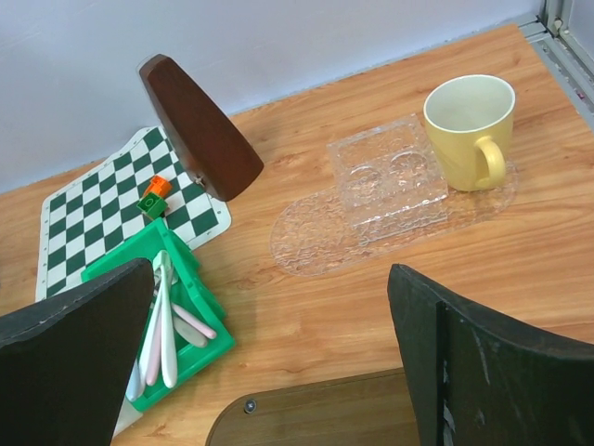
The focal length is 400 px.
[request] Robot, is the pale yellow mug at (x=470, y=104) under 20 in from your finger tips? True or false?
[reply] true
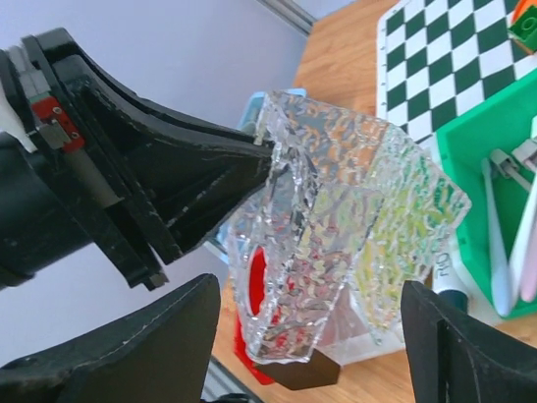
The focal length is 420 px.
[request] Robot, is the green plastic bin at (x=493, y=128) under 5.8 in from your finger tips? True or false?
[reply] false
